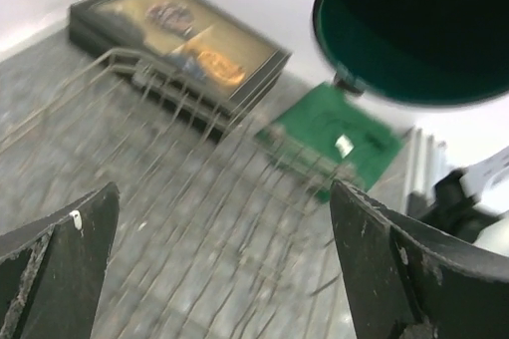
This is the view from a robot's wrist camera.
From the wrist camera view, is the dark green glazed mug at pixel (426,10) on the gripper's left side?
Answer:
Nope
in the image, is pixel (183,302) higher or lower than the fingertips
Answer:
Lower
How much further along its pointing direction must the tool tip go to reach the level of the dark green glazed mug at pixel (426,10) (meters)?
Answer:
0.101 m
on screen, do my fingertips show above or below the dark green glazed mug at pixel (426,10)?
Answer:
Below
